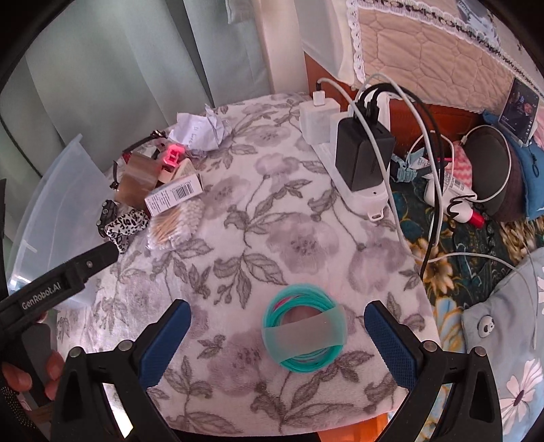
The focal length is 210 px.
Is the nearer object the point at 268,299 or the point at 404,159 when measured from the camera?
the point at 268,299

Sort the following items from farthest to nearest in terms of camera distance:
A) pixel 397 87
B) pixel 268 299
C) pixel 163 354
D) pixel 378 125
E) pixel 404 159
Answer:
pixel 404 159, pixel 268 299, pixel 378 125, pixel 397 87, pixel 163 354

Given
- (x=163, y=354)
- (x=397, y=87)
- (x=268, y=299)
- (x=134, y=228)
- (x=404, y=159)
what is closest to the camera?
(x=163, y=354)

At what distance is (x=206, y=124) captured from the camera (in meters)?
0.27

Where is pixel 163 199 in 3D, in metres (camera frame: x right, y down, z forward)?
(-0.132, -0.047, 0.219)

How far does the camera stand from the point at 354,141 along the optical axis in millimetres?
148

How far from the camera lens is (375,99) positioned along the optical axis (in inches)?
5.08

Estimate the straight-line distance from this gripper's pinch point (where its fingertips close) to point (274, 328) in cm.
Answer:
4.5

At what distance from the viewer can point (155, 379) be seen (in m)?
0.06

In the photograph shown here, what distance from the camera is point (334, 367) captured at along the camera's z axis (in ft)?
0.50

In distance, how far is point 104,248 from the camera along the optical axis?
0.13 m

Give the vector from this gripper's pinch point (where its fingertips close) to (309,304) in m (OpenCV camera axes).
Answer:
(0.027, 0.016, 0.034)

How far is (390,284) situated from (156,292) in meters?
0.26

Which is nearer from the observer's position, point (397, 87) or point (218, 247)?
point (397, 87)

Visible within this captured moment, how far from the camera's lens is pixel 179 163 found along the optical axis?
0.947ft

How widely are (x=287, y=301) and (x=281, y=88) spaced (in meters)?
0.45

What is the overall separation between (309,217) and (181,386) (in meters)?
0.23

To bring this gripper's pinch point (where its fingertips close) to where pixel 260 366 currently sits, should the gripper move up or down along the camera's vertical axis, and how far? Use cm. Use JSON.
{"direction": "down", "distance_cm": 7.8}

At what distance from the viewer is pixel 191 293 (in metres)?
0.21

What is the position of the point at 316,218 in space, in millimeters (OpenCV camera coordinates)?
(44, -22, 222)

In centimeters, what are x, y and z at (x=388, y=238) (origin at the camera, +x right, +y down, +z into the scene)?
(11.7, -0.1, 19.5)

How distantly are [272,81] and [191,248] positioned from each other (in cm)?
39.8

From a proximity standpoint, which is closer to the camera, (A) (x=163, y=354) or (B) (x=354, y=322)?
(A) (x=163, y=354)

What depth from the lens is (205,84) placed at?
32.8 cm

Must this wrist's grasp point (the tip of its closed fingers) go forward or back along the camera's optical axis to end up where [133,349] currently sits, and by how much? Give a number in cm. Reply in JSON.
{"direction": "back", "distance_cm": 6.9}

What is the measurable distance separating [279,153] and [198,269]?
191 mm

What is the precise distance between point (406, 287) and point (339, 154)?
145 millimetres
